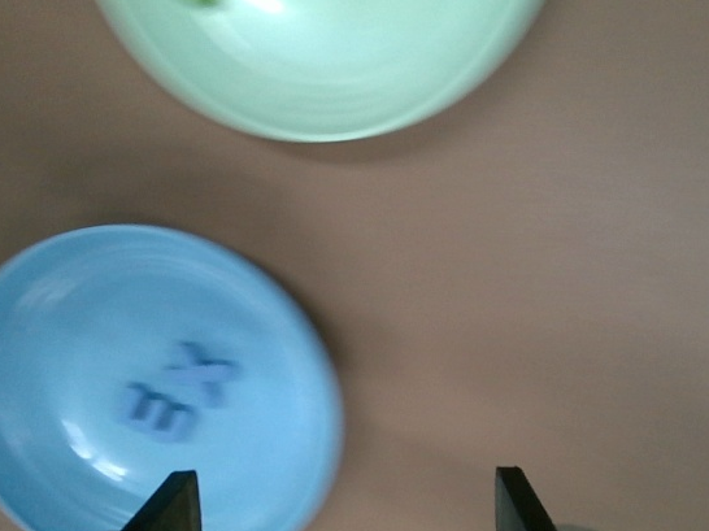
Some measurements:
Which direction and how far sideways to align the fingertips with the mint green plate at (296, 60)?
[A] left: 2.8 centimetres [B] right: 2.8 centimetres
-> A
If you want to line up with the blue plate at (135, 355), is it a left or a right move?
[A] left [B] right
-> A
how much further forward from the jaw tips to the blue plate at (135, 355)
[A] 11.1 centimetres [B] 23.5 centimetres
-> A
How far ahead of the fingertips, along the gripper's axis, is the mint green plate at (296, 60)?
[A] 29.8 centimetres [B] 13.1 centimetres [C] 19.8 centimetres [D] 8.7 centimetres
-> D
